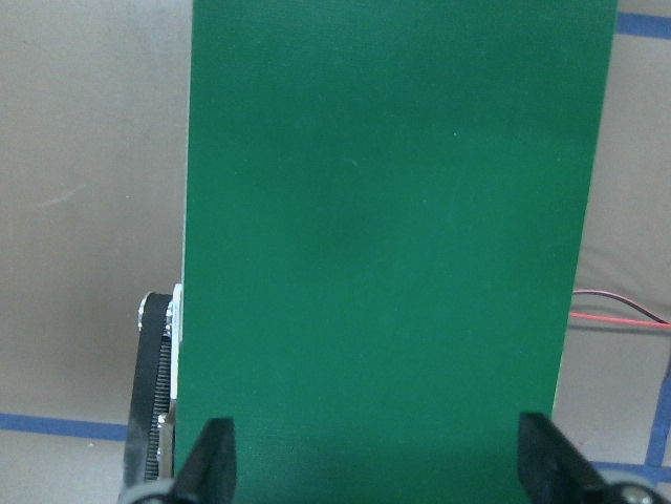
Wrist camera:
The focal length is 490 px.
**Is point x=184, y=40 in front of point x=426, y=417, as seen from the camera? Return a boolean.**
False

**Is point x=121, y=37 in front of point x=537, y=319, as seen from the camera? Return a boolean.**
False

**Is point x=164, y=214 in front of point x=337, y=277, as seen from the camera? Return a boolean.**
False

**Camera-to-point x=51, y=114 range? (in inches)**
Around 9.7 inches

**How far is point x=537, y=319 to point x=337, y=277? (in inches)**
Around 3.1 inches

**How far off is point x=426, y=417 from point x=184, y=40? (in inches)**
Around 8.2 inches

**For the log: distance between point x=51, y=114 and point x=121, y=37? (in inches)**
Around 2.1 inches

